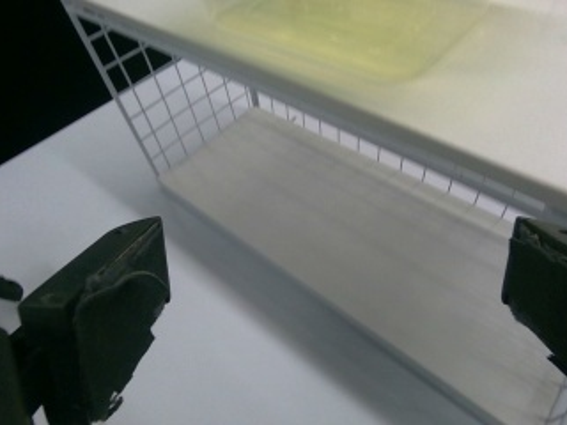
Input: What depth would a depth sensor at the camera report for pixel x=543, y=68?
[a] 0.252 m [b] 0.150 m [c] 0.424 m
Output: [b]
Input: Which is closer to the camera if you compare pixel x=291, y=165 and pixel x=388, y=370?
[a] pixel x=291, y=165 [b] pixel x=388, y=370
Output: [b]
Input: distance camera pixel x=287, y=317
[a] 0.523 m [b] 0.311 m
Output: [b]
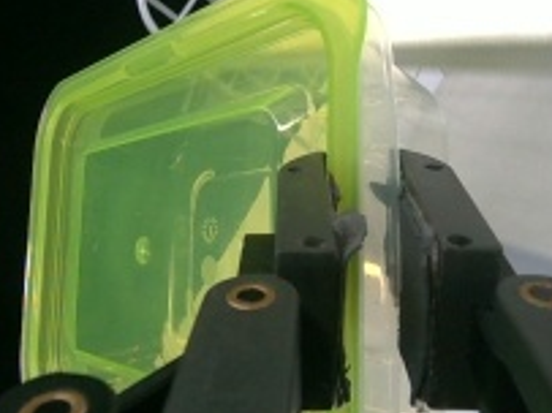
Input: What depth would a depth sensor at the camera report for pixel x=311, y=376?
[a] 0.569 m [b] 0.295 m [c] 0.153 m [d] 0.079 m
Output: [d]
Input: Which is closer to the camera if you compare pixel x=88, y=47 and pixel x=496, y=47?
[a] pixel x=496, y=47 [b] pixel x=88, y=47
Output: [a]
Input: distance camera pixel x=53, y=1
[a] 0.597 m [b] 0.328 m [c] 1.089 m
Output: [c]
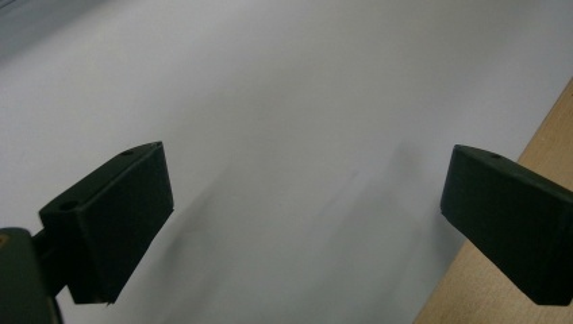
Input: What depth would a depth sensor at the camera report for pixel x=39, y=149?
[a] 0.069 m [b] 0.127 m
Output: [b]
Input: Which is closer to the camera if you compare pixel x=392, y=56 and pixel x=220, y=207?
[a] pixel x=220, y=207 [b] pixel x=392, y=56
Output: [a]
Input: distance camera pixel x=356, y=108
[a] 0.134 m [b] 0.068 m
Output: [a]
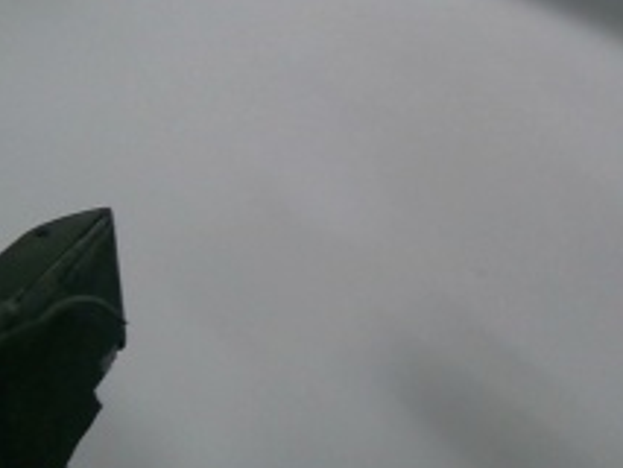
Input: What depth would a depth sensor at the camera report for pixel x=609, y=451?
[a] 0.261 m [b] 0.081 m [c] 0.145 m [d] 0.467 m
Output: [c]
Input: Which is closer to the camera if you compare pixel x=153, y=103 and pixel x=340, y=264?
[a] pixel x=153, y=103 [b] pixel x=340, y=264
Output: [b]
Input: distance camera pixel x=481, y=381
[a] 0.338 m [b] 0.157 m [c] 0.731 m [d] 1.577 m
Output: [b]
